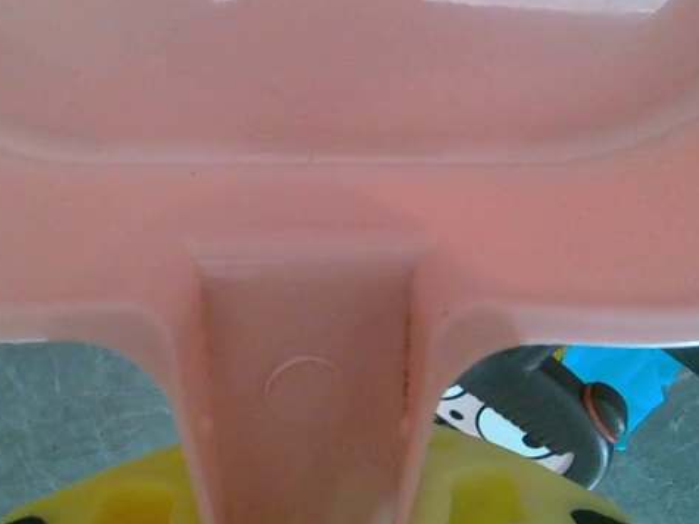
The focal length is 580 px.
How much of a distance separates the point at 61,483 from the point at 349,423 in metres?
0.335

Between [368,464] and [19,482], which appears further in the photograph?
[19,482]

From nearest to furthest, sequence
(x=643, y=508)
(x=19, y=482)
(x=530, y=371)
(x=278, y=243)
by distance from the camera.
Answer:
1. (x=278, y=243)
2. (x=530, y=371)
3. (x=19, y=482)
4. (x=643, y=508)

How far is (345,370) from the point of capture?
0.065 m

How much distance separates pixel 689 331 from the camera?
0.053 metres

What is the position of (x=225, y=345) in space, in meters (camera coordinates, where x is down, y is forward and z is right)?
(0.009, 0.063, -0.014)

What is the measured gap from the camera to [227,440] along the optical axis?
0.068 meters

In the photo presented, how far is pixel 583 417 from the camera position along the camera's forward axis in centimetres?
28.0

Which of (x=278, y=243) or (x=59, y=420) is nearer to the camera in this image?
(x=278, y=243)

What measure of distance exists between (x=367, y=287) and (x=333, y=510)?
32 mm

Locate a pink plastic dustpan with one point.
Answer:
(308,55)

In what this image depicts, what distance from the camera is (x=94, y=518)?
63 mm

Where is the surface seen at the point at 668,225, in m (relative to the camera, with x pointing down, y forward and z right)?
(-0.004, 0.062, 0.033)

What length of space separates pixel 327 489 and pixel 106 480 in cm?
2.7

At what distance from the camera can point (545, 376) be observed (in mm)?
274

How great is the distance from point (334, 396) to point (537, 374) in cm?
22.5

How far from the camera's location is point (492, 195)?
0.067m

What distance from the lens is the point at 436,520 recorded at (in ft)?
0.211
